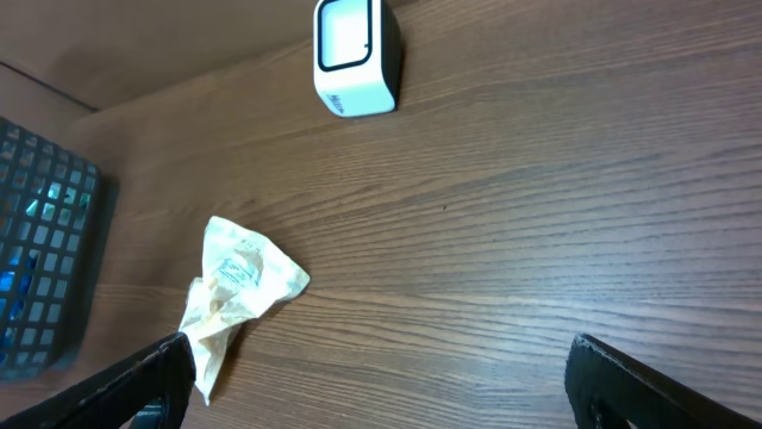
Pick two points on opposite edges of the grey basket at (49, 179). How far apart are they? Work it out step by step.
Actual size: about 33.1 cm
Edges: (50, 142), (50, 365)
Apparent size = 365 - 142 = 223 px
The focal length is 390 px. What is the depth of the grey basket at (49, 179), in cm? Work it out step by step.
Distance = focal length * actual size / apparent size = 390 * 33.1 / 223 = 57.9 cm
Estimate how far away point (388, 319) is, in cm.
37.8
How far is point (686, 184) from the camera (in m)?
0.30
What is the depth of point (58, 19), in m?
0.64
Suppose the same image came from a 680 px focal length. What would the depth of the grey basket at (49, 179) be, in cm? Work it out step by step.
Distance = focal length * actual size / apparent size = 680 * 33.1 / 223 = 100.9 cm
